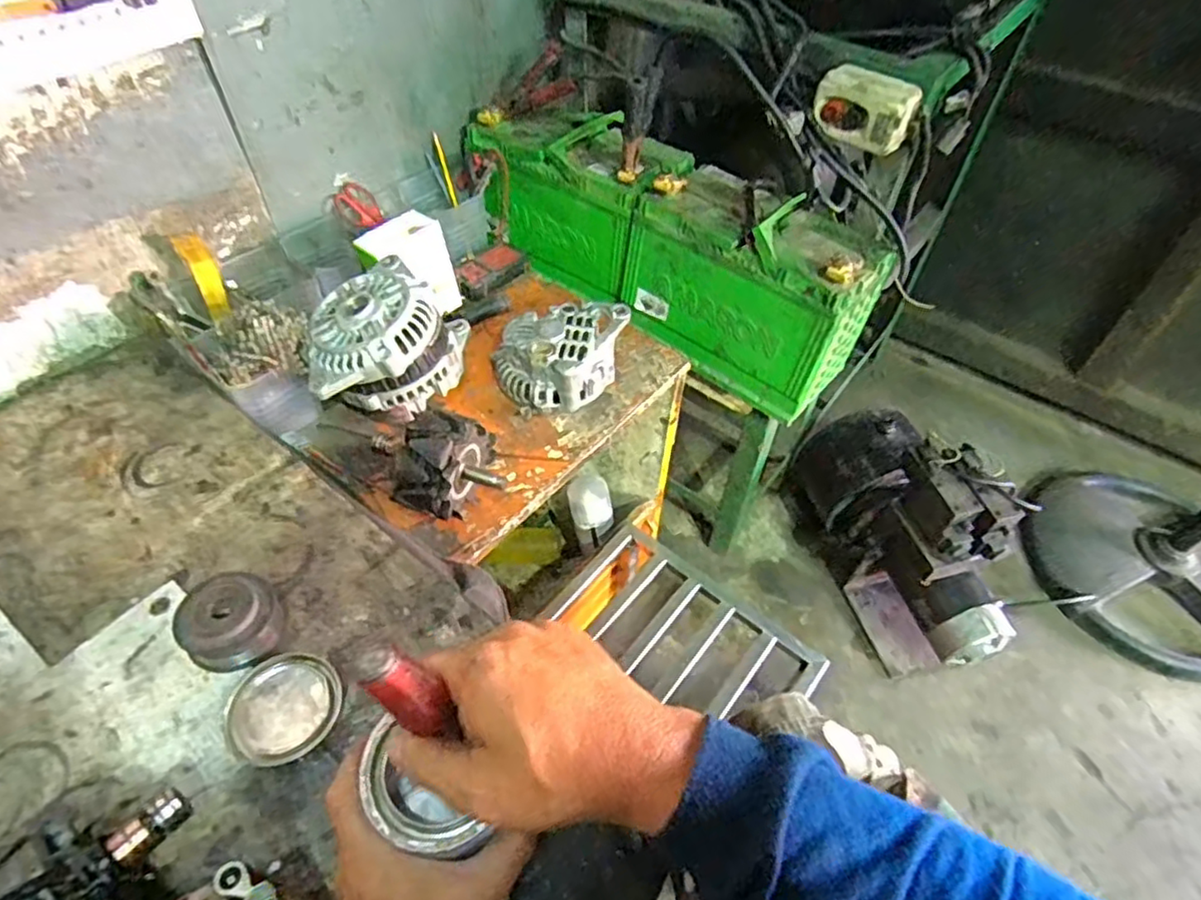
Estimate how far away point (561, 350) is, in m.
0.746
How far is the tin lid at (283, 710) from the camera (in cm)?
46.5
